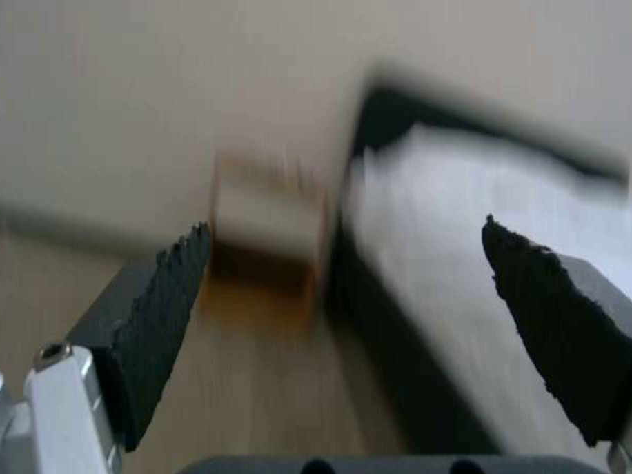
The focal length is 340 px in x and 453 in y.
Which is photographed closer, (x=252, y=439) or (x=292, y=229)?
(x=252, y=439)

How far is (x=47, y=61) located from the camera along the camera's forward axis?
1.31m

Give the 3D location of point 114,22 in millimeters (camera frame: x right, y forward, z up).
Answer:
(-779, 1306, 622)

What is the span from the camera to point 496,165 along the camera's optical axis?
1213 millimetres

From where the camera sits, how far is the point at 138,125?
1397 mm

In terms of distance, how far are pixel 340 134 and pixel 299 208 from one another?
46.3 cm

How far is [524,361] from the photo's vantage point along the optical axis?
461 mm

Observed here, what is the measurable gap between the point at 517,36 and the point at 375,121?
742mm

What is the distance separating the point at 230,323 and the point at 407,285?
71.5 cm

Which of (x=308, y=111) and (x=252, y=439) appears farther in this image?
(x=308, y=111)

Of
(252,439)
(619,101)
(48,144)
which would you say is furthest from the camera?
(619,101)

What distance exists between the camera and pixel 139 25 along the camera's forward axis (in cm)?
131.7

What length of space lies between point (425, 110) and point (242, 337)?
1055 mm

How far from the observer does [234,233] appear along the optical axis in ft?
3.84

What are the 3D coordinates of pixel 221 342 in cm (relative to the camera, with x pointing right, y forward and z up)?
(-31.7, 113.7, -26.7)

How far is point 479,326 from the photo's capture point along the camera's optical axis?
21.73 inches

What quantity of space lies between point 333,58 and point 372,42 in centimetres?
17.7

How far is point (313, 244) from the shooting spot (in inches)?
48.10

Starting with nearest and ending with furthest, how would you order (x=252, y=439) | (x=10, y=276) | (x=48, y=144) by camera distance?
(x=252, y=439) → (x=10, y=276) → (x=48, y=144)

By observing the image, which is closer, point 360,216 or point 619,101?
point 360,216

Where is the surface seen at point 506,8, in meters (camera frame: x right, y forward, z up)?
(0.856, 1.488, 0.769)

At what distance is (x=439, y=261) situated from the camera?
68.9cm

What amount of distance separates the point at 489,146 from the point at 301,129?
90.8 cm
